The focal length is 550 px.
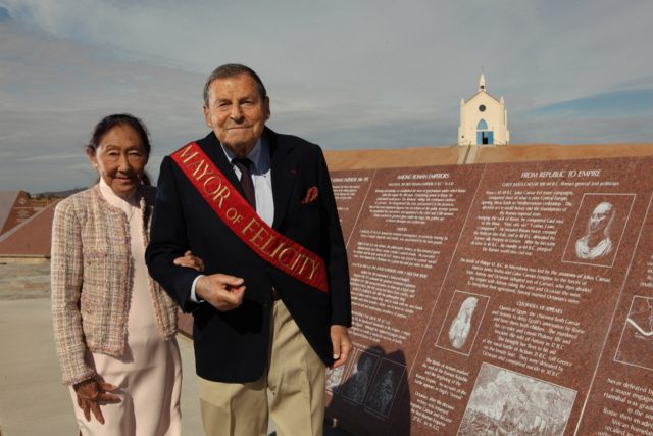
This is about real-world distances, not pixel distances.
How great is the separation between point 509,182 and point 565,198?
1.29ft

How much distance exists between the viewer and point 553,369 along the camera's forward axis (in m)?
2.62

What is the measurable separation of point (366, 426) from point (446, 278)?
0.99 meters

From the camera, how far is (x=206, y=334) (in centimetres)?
191

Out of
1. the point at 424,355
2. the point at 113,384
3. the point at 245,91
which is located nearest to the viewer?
the point at 245,91

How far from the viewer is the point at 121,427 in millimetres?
2170

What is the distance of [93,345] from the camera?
208 centimetres

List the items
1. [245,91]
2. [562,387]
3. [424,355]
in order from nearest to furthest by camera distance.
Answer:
1. [245,91]
2. [562,387]
3. [424,355]

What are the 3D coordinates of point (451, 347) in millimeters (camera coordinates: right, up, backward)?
(691, -716, -3064)

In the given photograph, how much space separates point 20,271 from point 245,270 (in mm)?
11512

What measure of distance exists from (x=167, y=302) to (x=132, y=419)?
49 centimetres

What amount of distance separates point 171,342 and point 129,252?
1.41 ft

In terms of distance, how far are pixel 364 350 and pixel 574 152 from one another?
117 inches

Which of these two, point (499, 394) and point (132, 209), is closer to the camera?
point (132, 209)

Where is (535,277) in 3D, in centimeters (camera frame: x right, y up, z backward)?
(109, -31, -289)

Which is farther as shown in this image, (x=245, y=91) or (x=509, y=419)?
(x=509, y=419)

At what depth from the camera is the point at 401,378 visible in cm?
322

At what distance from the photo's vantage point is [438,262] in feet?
11.2

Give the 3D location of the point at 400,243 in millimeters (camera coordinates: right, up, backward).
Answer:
(502, -173, -3764)

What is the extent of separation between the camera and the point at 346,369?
3613 millimetres

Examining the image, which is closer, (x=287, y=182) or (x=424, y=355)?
(x=287, y=182)

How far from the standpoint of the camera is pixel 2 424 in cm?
388

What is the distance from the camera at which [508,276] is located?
301cm
